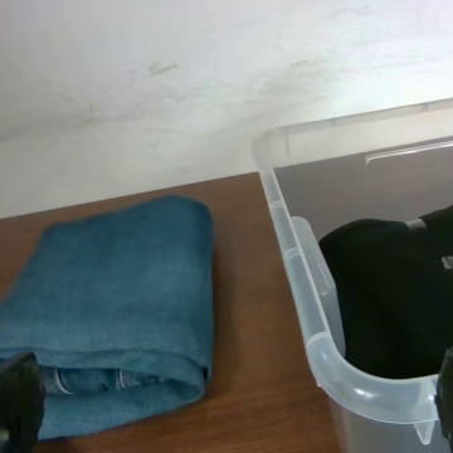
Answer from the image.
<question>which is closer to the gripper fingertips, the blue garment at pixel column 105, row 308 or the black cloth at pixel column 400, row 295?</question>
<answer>The black cloth</answer>
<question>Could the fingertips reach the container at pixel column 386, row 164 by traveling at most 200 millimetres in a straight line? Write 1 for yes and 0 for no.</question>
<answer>0</answer>
